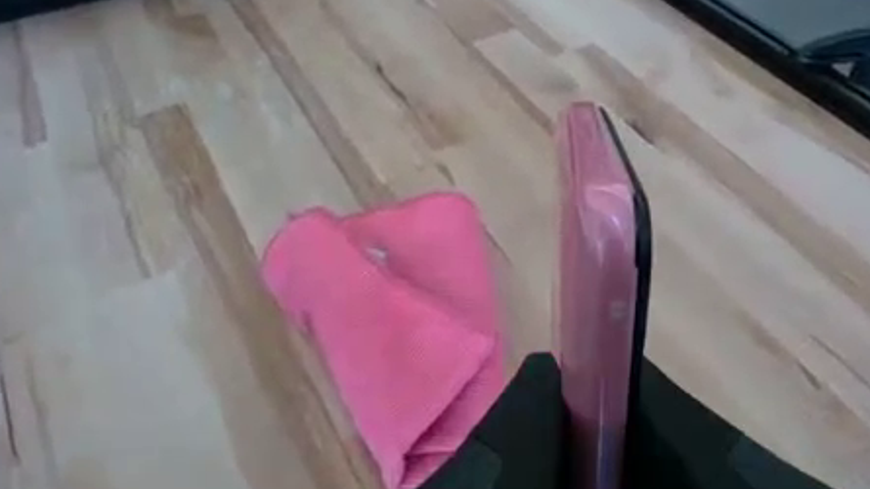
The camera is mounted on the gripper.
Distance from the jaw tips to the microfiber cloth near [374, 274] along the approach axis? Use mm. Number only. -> 201
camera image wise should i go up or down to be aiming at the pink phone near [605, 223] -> up
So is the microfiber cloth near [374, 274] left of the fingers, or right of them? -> left
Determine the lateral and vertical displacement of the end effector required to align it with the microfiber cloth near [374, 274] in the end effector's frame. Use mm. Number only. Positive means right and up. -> [-88, -55]
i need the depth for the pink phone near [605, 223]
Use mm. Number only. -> 69
